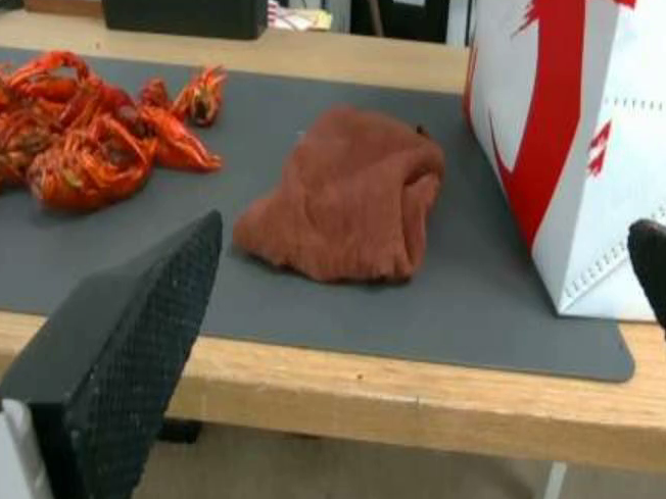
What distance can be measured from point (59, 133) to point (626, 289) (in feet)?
1.310

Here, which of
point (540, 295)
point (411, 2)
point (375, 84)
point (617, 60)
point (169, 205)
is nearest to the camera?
point (617, 60)

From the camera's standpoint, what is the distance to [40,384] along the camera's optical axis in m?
0.073

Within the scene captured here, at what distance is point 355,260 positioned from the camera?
0.295 m

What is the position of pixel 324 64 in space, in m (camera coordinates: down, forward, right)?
(-0.195, 0.692, -0.011)

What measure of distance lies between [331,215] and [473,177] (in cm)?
16.6

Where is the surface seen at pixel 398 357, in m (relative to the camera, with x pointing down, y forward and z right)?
(0.042, 0.257, 0.035)

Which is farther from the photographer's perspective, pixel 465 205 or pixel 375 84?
pixel 375 84

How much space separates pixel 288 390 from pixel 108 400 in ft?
0.553

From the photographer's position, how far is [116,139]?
376 mm

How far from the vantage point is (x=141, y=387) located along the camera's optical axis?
8.9 cm

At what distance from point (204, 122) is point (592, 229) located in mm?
358

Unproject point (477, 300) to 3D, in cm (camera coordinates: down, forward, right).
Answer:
(2.3, 29.2, 8.7)

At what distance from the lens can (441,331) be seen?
27.2 cm

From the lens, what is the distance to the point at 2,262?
1.021ft

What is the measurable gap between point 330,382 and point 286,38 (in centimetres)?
65.2

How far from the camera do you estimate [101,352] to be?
7.8 centimetres

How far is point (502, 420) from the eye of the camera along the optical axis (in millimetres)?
233

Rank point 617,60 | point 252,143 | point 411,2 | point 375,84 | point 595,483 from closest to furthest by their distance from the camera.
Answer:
point 617,60, point 252,143, point 375,84, point 595,483, point 411,2

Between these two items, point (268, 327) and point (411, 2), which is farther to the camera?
point (411, 2)

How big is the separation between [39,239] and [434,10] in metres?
2.679

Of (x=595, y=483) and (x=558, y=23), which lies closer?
(x=558, y=23)

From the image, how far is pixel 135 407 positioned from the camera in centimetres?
8.7
